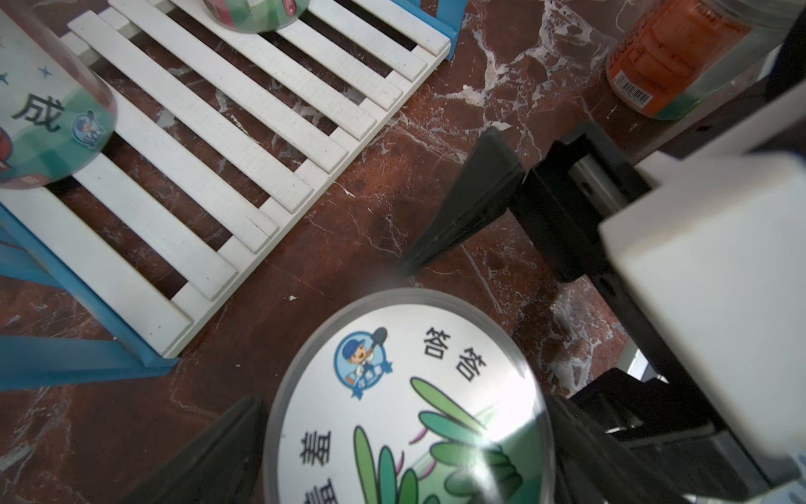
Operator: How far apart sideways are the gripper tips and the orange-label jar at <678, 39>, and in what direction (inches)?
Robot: right 7.5
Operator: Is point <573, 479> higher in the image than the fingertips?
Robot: no
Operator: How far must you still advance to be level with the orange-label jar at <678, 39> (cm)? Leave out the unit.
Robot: 17.2
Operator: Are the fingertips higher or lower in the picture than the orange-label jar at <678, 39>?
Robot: lower
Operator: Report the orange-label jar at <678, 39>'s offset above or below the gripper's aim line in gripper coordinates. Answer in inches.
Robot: up 4.8
